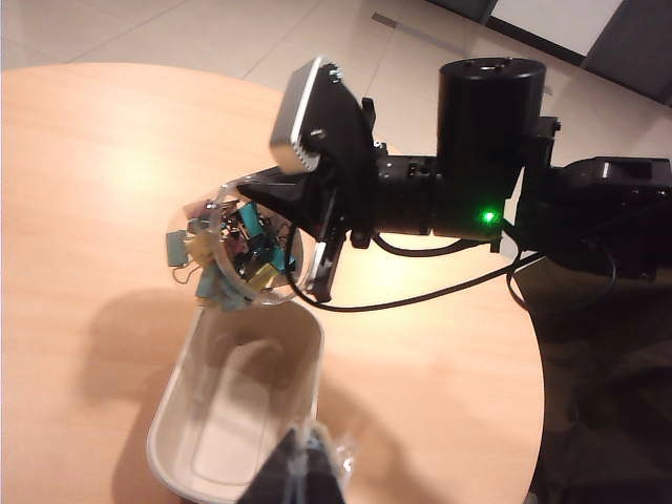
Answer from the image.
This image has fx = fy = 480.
Query: Please tell me the depth of pixel [454, 93] as seen from the camera. Use metres. Reply in plain English.
Result: Measured from the camera, pixel [454, 93] is 0.275 m away.
Query: Please tell me the depth of pixel [240, 432] as seen from the camera. Use metres. Reply in plain English.
Result: Measured from the camera, pixel [240, 432] is 0.397 m away.
Query: Please tell me the depth of pixel [91, 318] as seen from the camera. Use metres. Reply in plain English.
Result: Measured from the camera, pixel [91, 318] is 0.426 m away.
